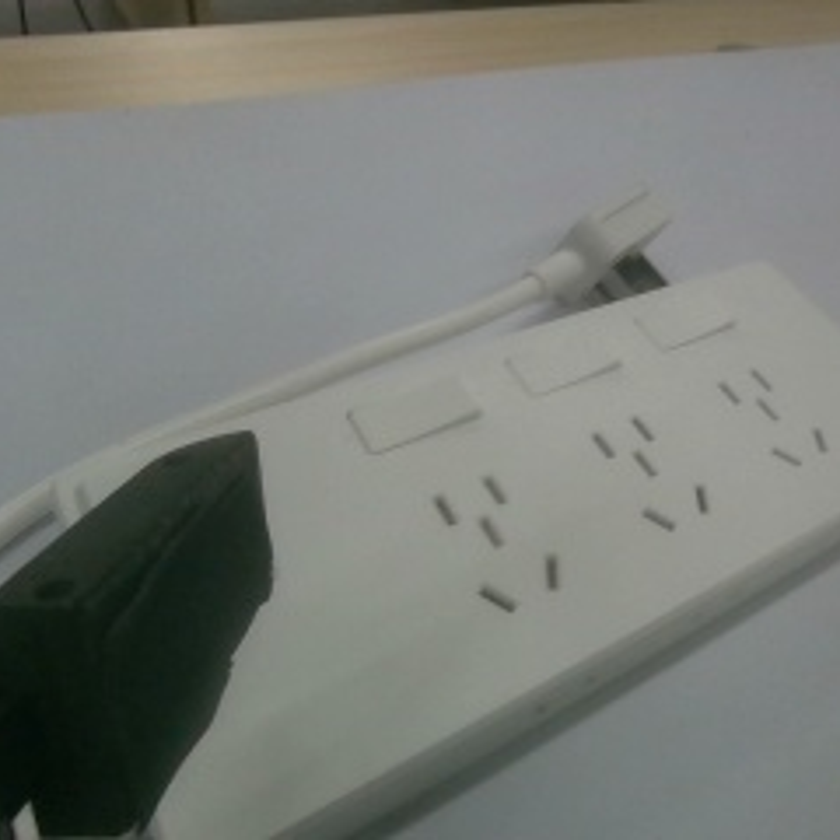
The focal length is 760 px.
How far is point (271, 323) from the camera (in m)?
0.227
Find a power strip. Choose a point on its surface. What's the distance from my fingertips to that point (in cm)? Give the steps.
Where the fingertips would meet: at (572, 470), depth ≈ 11.4 cm
Power strip: at (554, 488), depth ≈ 17.6 cm
Forward = object depth − fingertip depth = 17.6 − 11.4 = 6.2 cm
Right of the fingertips ≈ 0.1 cm
Down from the fingertips ≈ 0.8 cm
Distance = √(forward² + right² + down²) = √(6.2² + 0.1² + 0.8²) = 6.3 cm
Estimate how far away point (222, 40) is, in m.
0.356
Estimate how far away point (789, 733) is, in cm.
17.4
